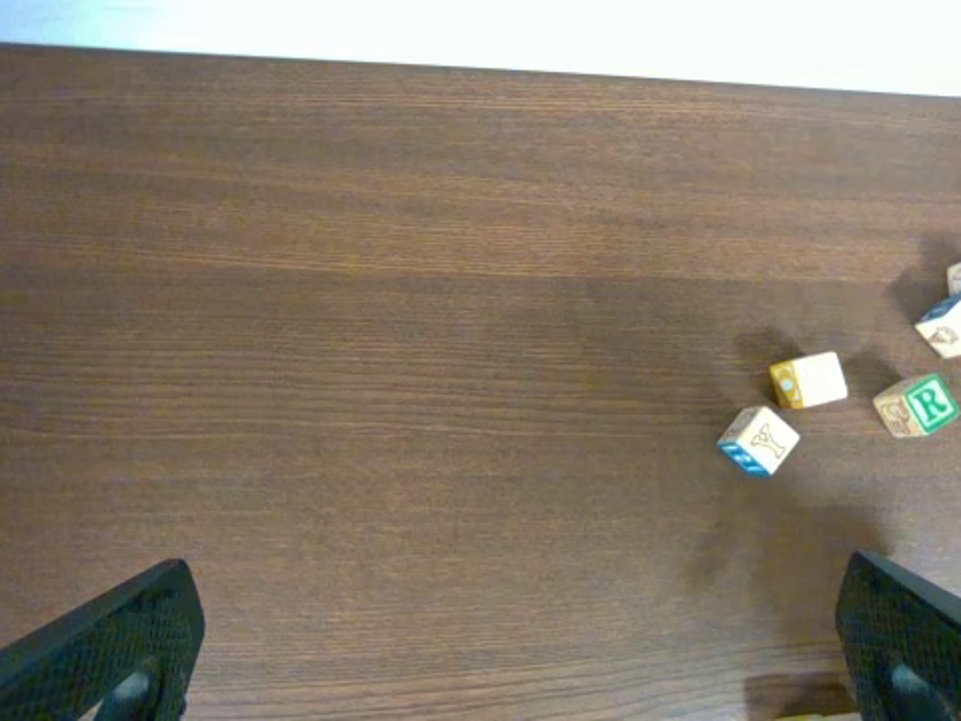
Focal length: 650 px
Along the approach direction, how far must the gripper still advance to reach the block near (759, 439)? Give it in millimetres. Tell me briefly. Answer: About 262 millimetres along the axis.
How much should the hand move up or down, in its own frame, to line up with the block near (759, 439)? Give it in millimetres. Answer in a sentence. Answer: Go 143 millimetres down.
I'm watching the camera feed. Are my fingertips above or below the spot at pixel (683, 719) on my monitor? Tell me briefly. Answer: The fingertips appear above the spot at pixel (683, 719) in the picture.
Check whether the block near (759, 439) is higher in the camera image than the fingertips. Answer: Yep.
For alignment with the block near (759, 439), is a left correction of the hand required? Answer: Nope.
